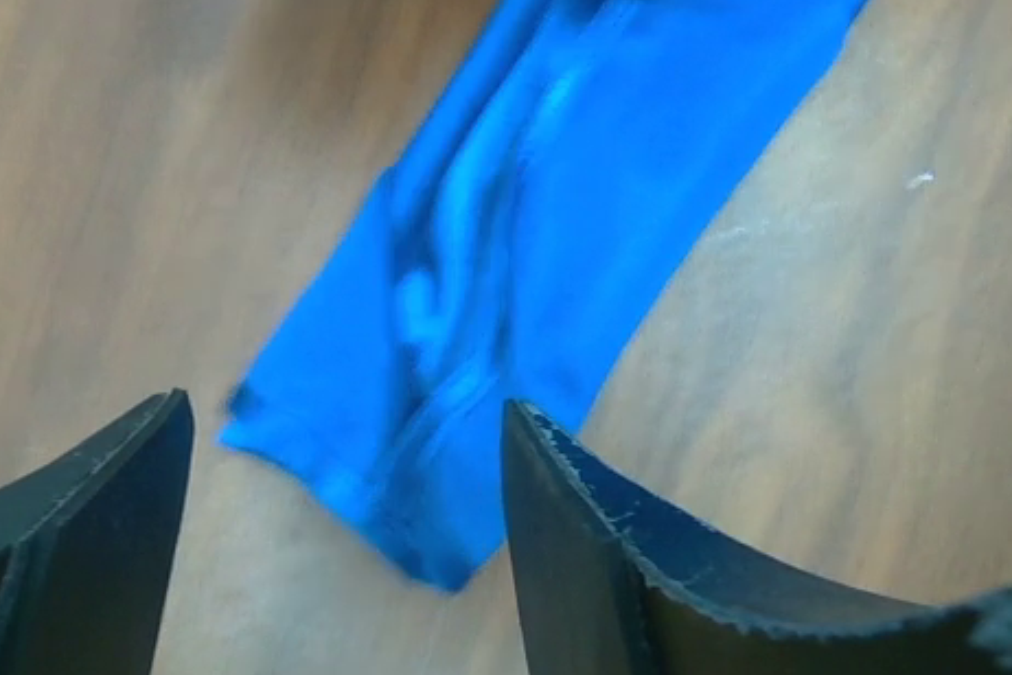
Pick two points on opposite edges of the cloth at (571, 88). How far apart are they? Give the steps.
Actual span ≈ 8.2 cm
Edges: (485, 29), (729, 197)
Span in the image = √((729 - 485)² + (197 - 29)²) = 296 px
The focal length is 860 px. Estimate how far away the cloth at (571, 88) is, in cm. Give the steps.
Depth = focal length × actual span / span in the image = 860 × 8.2 / 296 = 23.8 cm
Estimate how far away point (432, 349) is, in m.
0.226
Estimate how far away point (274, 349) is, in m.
0.236
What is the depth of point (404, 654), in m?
0.236
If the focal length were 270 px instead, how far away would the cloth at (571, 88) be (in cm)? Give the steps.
Depth = focal length × actual span / span in the image = 270 × 8.2 / 296 = 7.5 cm
